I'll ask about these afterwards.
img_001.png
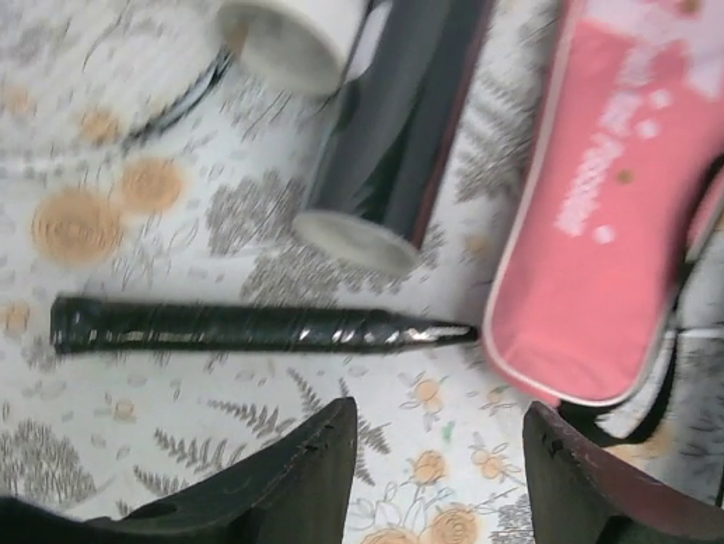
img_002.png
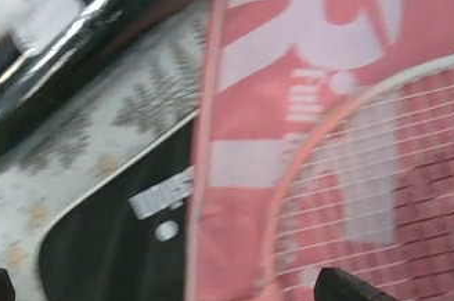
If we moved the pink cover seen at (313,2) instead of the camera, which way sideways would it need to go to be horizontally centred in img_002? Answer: left
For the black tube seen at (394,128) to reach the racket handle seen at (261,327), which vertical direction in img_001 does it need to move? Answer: down
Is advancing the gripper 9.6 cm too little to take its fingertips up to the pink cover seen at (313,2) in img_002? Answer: Yes.
